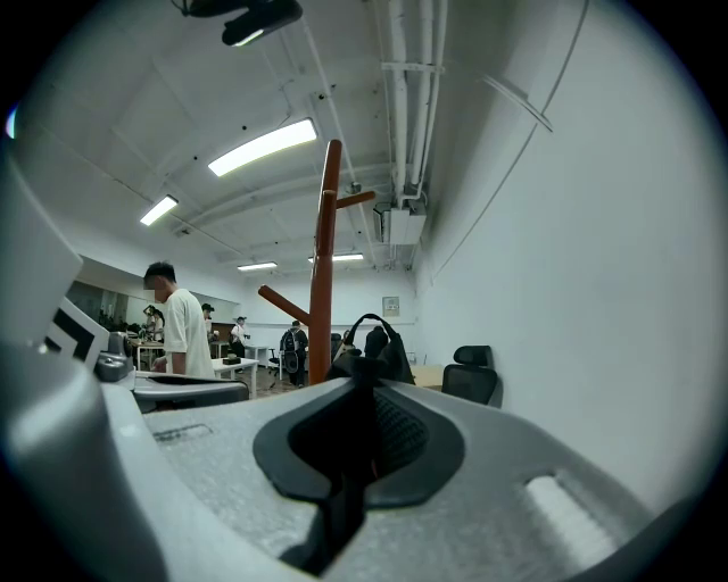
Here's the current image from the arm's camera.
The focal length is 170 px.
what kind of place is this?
it looks like an indoor workspace or lab with white walls, tables and chairs.
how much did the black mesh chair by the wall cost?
i can't tell what it cost from a photo.
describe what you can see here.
it's a wide fisheye view of a bright room with white walls, ceiling lights and exposed pipes, with part of a grey and black gripper in the foreground. a reddish-brown post with short branches stands in the middle, with a black bag near it and a dark chair by the right wall. several people are around white tables on the left and in the background.
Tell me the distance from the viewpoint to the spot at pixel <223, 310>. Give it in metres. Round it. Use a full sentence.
The spot at pixel <223, 310> sits 4.7 m from the camera.
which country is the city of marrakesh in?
morocco
